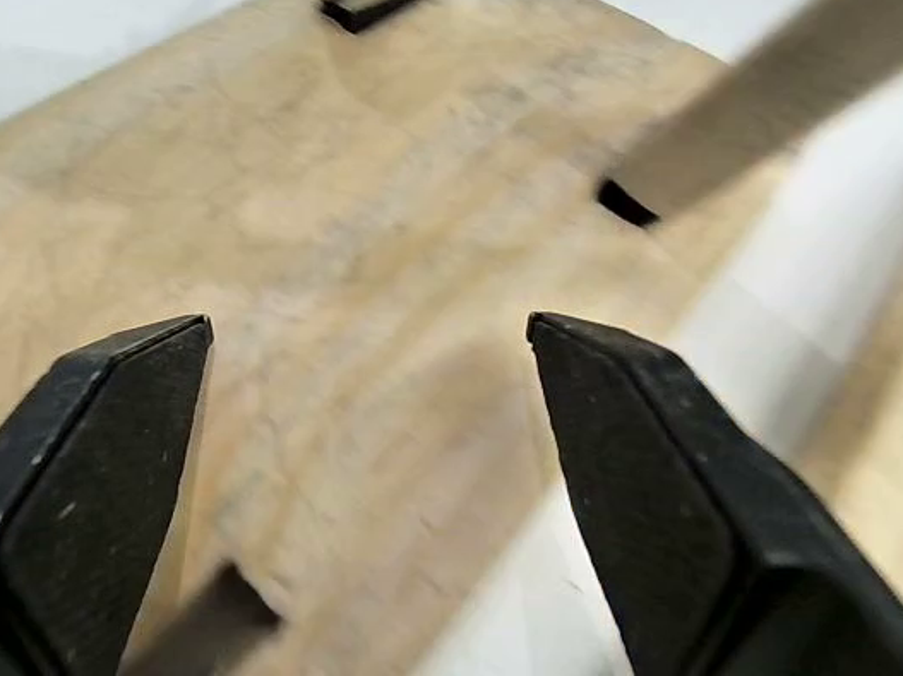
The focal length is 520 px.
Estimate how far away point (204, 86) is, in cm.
15.3
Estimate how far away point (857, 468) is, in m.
0.104
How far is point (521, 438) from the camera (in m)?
0.105
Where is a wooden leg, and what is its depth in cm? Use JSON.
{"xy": [758, 106], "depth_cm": 10.7}
